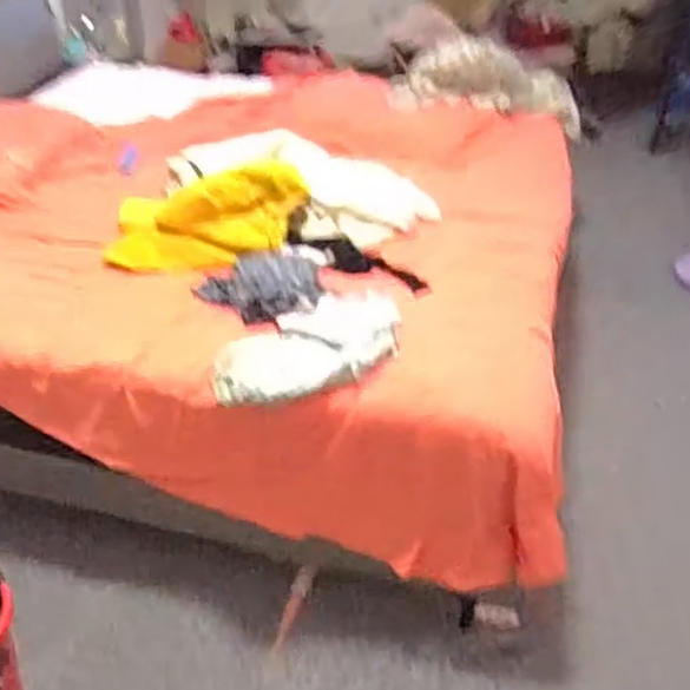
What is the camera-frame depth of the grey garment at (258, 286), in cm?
177.6
